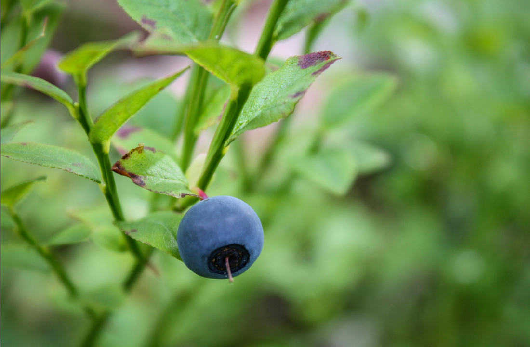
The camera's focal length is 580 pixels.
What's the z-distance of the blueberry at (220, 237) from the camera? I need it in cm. 5.3 centimetres.
